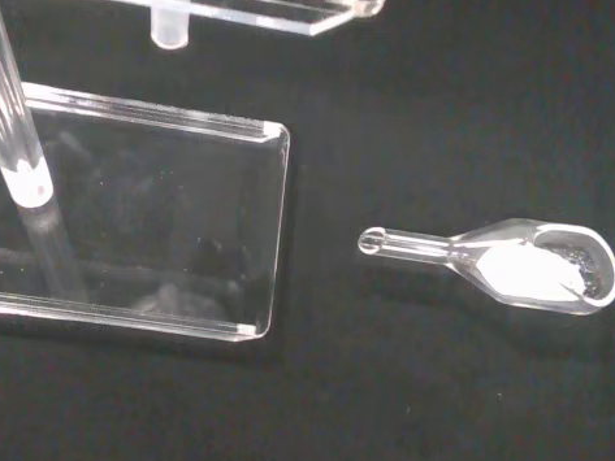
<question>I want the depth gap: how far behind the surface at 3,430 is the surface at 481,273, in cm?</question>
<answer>4.8 centimeters</answer>
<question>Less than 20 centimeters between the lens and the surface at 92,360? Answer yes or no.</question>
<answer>No</answer>
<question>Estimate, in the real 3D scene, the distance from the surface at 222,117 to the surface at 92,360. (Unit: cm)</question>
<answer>11.8 centimeters</answer>
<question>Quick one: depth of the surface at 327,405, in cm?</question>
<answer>30.3 centimeters</answer>
